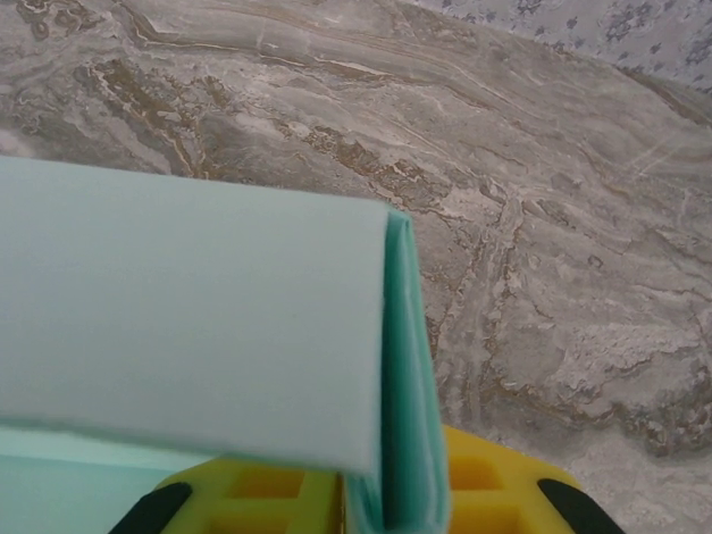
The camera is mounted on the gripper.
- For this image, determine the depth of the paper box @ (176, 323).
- The paper box @ (176, 323) is at a depth of 60 millimetres.
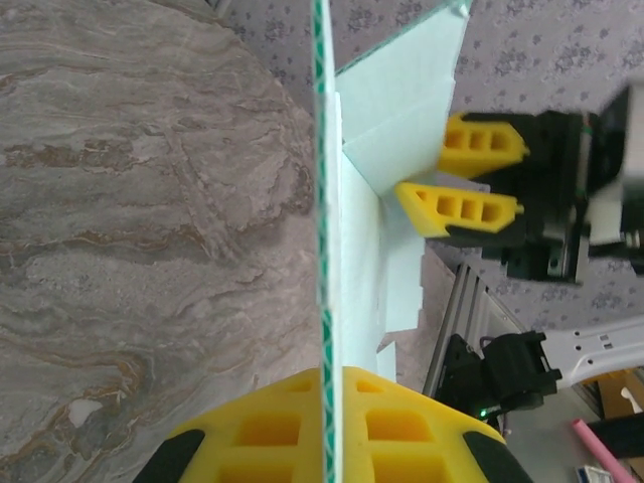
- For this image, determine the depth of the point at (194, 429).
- The point at (194, 429) is at a depth of 63 millimetres.
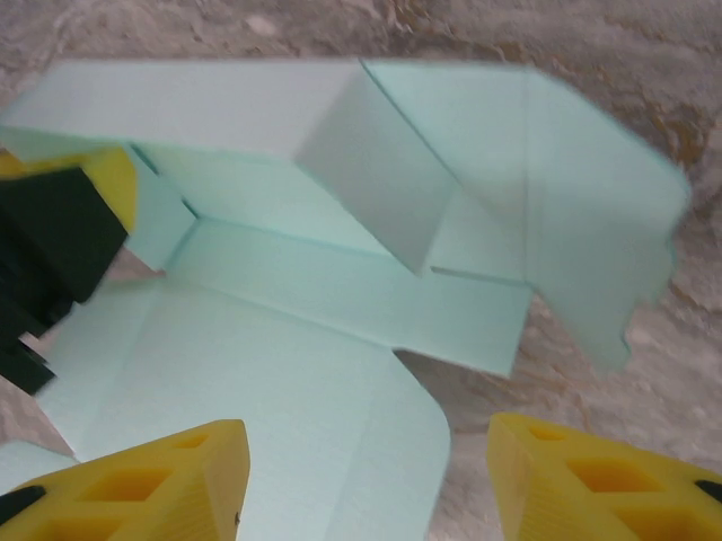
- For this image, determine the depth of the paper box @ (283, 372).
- The paper box @ (283, 372) is at a depth of 196 millimetres.
